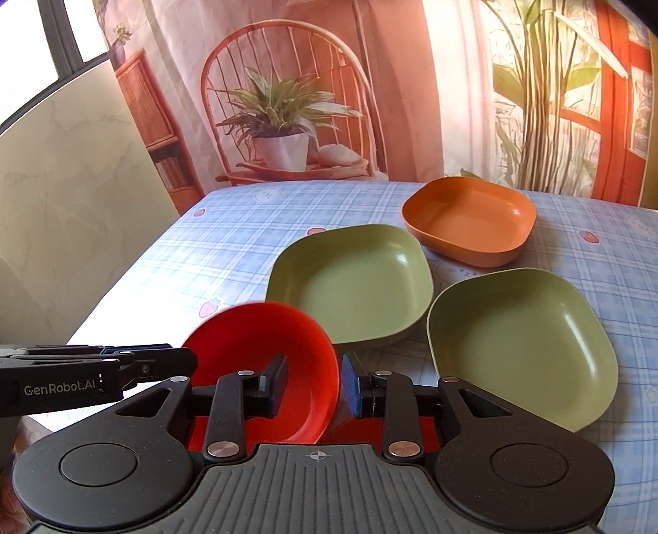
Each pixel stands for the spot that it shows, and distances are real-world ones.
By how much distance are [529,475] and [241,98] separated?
2.286ft

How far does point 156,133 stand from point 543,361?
982mm

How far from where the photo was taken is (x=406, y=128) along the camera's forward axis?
0.471m

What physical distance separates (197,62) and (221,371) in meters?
0.670

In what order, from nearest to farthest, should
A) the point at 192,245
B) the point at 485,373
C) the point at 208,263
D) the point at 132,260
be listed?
1. the point at 485,373
2. the point at 208,263
3. the point at 192,245
4. the point at 132,260

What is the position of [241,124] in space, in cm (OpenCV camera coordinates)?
(-16.5, -36.1, 60.1)

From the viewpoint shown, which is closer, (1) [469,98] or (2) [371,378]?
(2) [371,378]

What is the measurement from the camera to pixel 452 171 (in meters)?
0.484

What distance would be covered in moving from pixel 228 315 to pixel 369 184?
0.352 metres

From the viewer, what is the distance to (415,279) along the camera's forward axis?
0.265 m

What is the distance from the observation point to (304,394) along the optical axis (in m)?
0.162

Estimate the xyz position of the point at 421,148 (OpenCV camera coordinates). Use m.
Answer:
(0.188, -0.246, 0.485)

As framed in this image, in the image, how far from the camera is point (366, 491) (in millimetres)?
44

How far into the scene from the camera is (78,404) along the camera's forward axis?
97 millimetres

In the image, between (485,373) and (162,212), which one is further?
(162,212)

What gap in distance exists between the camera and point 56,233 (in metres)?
0.785

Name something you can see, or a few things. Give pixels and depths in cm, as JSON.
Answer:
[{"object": "green plate", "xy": [350, 283], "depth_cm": 30.1}, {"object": "orange bowl", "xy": [471, 220], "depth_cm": 32.8}]

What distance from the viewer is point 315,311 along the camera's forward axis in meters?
0.289
